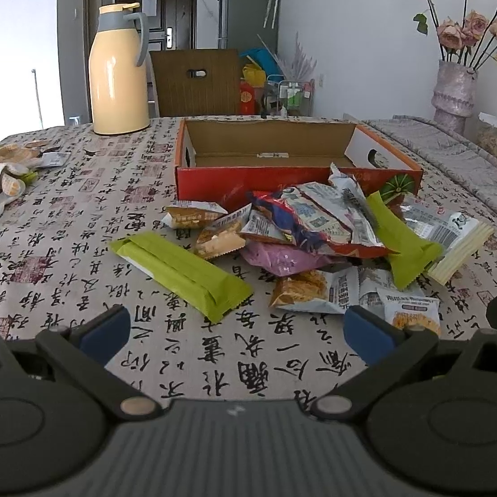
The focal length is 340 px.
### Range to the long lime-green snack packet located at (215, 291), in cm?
From the lens, the long lime-green snack packet located at (215, 291) is about 27.8 centimetres away.

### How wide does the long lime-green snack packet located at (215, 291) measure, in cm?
Measured across, the long lime-green snack packet located at (215, 291) comes to 4.0 centimetres.

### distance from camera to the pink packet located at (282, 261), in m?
The range from the camera to the pink packet located at (282, 261) is 0.298 metres.

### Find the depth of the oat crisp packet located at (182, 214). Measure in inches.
The oat crisp packet located at (182, 214) lies at roughly 13.3 inches from the camera.

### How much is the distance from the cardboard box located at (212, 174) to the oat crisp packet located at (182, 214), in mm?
The real-world distance between the cardboard box located at (212, 174) and the oat crisp packet located at (182, 214) is approximately 67 millimetres.

